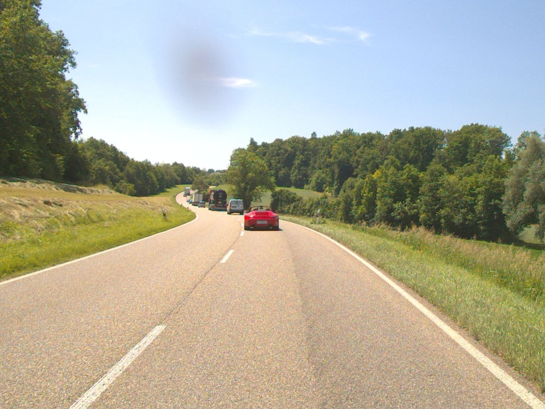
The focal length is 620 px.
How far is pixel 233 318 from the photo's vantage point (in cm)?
812

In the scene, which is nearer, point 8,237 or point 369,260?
point 369,260

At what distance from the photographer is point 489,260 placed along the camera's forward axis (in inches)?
735

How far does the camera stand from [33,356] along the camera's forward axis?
6.24 m

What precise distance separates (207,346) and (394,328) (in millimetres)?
2290

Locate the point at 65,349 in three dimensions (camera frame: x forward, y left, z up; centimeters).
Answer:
(655, 213, -142)

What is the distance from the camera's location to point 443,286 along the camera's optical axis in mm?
9775

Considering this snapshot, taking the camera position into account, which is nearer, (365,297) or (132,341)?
(132,341)

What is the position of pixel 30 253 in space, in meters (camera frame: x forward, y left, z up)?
(15.90, 6.04, -1.17)

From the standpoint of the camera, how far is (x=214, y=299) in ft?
31.8

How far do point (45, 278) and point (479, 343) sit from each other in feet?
29.3

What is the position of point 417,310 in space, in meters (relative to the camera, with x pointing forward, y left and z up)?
(8.67, -2.05, -1.44)

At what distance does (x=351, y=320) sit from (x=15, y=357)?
3943 millimetres

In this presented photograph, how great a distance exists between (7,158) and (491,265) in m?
45.5

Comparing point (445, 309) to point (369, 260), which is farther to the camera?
point (369, 260)

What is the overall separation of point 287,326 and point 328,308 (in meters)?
1.46

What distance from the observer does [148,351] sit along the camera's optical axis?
6355 mm

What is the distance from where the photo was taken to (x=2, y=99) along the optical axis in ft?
164

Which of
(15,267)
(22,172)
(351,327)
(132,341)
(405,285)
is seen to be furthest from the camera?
(22,172)

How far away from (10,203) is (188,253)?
9.45m

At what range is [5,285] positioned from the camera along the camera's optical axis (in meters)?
11.5

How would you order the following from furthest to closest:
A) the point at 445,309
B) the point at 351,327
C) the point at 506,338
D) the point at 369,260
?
1. the point at 369,260
2. the point at 445,309
3. the point at 351,327
4. the point at 506,338

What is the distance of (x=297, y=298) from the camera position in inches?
385
